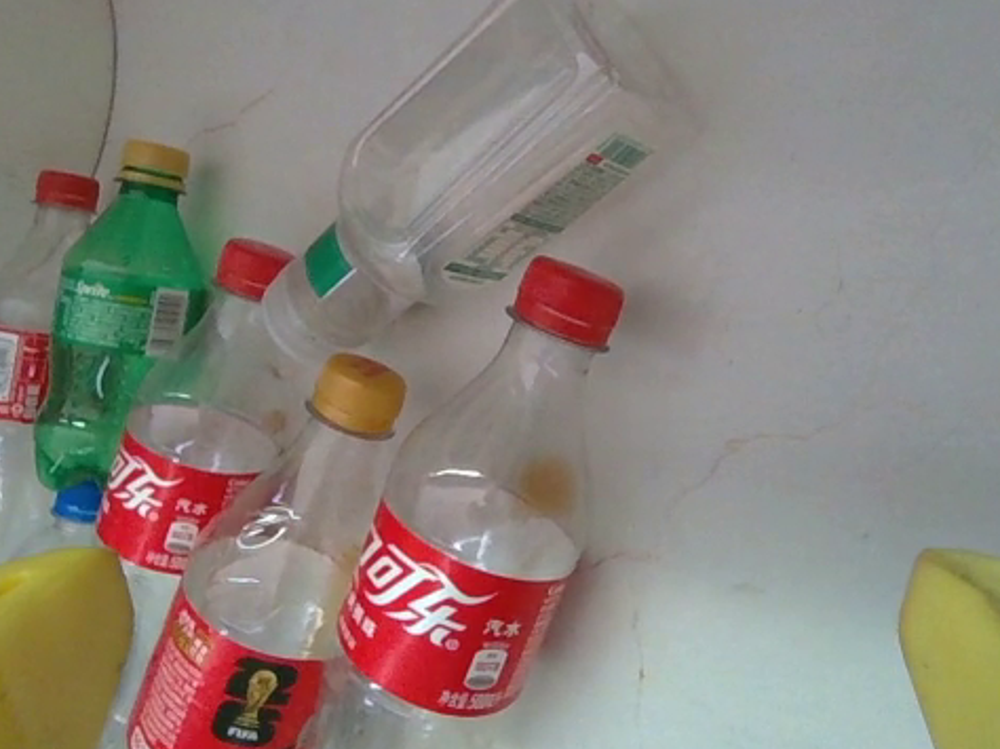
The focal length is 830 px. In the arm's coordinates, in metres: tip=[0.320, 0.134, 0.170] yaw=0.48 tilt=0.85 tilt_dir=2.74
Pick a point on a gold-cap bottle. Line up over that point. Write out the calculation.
Gold-cap bottle: at (266, 612)
Where the gripper would land: (860, 495)
Error right in the picture ≈ -0.171 m
Error up in the picture ≈ -0.043 m
Picture right, in the arm's axes = (cos(yaw), sin(yaw)) = (cos(0.48), sin(0.48)) = (0.887, 0.462)
Picture up, in the arm's axes = (-sin(yaw), cos(yaw)) = (-0.462, 0.887)
Move = error right × picture right + error up × picture up = -0.171 × (0.887, 0.462) + (-0.043) × (-0.462, 0.887) = (-0.132, -0.117) m
Target = tip + move = (0.320, 0.134) + (-0.132, -0.117) = (0.188, 0.017) m
Distance to move = √((-0.132)² + (-0.117)²) = 0.176 m
Lined up before the move (within 0.02 m)? 0.176 ≥ 0.02, so no
